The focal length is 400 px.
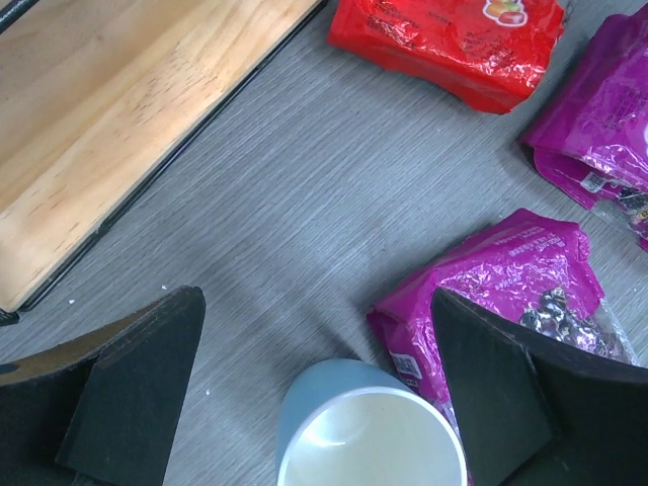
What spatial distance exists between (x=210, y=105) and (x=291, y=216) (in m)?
0.086

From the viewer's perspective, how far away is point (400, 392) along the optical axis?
0.168m

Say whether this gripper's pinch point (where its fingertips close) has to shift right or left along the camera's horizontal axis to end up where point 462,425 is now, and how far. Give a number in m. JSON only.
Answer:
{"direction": "right", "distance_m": 0.044}

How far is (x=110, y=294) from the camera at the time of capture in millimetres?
248

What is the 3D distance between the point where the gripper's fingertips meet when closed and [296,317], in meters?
0.120

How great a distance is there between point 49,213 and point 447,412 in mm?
249

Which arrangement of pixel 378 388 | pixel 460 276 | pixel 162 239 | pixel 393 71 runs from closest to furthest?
pixel 378 388 < pixel 460 276 < pixel 162 239 < pixel 393 71

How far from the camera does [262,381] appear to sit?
0.259 m

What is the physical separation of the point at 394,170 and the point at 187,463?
23.6 centimetres

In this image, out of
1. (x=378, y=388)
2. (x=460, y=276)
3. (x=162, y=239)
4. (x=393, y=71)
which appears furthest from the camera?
(x=393, y=71)

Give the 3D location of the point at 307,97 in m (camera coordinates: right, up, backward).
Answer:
(-0.012, 0.102, -0.274)

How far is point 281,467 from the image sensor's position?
157mm

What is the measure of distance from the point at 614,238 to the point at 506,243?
0.141m

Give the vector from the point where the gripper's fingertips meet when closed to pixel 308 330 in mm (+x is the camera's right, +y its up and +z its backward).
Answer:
(-8, -39, -116)

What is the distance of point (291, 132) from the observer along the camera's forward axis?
0.889 ft

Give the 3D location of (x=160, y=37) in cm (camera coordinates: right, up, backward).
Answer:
(-10.3, 12.9, -24.6)

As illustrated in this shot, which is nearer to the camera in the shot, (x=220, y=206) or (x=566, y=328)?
(x=566, y=328)

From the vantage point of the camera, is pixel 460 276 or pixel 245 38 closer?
pixel 460 276

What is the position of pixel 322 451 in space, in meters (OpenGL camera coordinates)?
(-0.002, -0.129, -0.248)

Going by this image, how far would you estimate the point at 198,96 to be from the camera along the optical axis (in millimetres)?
248

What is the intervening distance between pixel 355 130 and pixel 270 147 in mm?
61

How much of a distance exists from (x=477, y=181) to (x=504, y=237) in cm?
6.8

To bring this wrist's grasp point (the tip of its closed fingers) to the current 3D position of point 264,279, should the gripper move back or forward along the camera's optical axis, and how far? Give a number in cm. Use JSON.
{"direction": "forward", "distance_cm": 11.4}

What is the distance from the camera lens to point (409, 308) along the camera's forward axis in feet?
0.698

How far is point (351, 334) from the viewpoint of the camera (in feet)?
0.884

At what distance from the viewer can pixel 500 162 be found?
294 millimetres
